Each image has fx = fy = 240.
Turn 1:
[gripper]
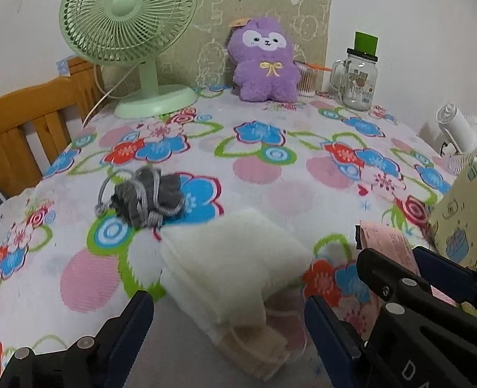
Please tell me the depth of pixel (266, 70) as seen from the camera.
431 mm
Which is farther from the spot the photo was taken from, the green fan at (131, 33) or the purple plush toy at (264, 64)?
The purple plush toy
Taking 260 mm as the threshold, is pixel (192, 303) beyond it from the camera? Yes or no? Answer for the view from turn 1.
No
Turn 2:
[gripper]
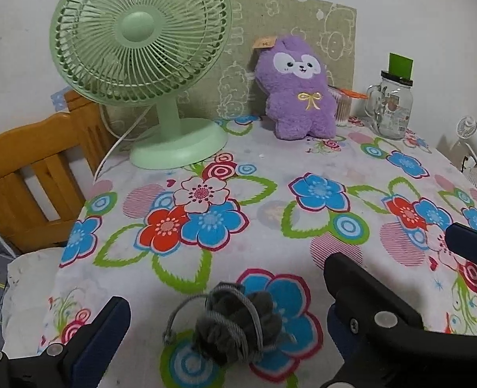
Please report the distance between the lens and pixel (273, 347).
137 mm
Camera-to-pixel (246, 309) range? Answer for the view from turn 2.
141 mm
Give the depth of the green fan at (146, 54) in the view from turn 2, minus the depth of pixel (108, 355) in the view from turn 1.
166 mm
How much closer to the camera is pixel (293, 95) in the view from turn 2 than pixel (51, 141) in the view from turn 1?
139 mm
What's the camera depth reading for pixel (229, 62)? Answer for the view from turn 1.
532 mm
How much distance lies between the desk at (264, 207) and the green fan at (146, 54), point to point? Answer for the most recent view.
221 mm
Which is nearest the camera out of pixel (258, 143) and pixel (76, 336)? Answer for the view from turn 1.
Pixel (76, 336)
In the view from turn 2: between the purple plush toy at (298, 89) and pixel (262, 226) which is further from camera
The purple plush toy at (298, 89)
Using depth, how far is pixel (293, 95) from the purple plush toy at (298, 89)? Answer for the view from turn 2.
15 mm
